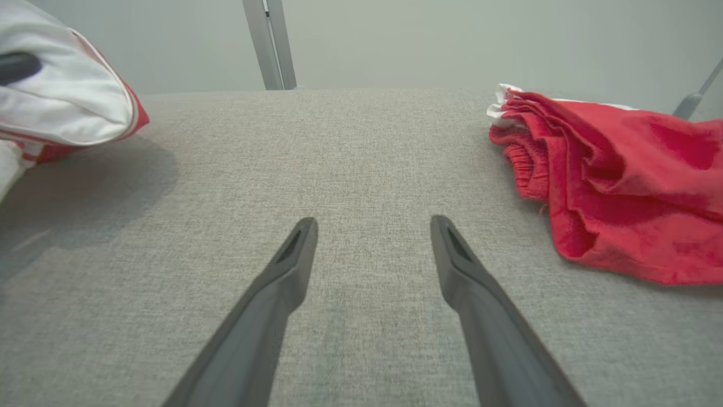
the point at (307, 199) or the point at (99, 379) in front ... The point at (99, 379)
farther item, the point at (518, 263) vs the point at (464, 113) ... The point at (464, 113)
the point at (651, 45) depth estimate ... 574 mm
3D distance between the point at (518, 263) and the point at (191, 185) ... 213 mm
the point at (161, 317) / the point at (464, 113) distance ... 280 mm
